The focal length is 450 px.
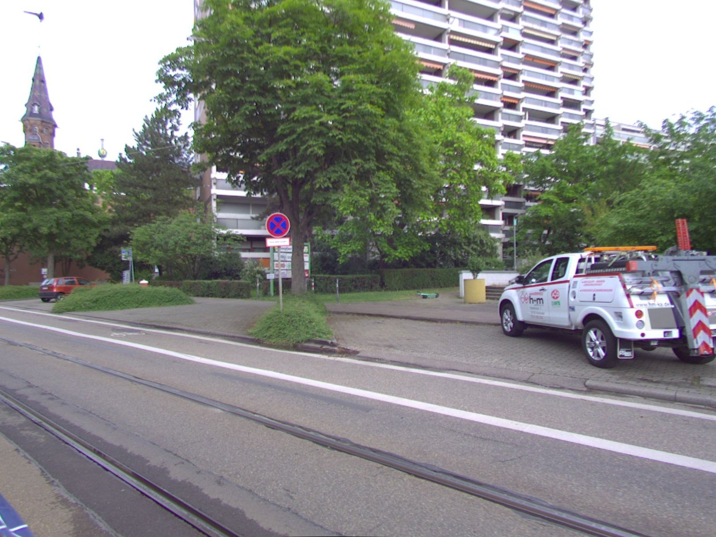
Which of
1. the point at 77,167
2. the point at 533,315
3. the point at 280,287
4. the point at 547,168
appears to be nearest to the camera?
the point at 533,315

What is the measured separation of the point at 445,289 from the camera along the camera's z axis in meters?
28.1

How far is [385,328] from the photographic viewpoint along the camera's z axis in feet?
40.6

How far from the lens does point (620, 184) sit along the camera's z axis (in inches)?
1166

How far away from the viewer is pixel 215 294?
985 inches

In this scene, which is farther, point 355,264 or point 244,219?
point 244,219

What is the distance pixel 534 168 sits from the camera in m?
36.5

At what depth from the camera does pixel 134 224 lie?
1327 inches

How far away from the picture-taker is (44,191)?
94.9 ft

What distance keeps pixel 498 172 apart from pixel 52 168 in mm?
29426

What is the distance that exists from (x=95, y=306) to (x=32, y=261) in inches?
1573

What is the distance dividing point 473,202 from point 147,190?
24.9m

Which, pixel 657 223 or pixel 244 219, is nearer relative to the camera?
pixel 657 223

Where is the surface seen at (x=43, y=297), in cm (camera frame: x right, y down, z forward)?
(-1809, 164, 2478)

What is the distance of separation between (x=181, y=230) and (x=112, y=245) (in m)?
9.95

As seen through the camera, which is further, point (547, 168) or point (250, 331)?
point (547, 168)

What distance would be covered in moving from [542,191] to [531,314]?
32.7m

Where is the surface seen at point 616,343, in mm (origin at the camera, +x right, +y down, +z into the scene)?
(3893, 1096, 6932)

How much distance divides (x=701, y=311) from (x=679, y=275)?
773mm

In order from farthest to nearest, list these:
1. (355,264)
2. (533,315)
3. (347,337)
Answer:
(355,264) > (347,337) > (533,315)

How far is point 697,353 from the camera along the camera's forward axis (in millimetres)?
7372

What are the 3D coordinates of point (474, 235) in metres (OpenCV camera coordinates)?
(7.37, -2.05, 28.83)

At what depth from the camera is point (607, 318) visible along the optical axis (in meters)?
7.18
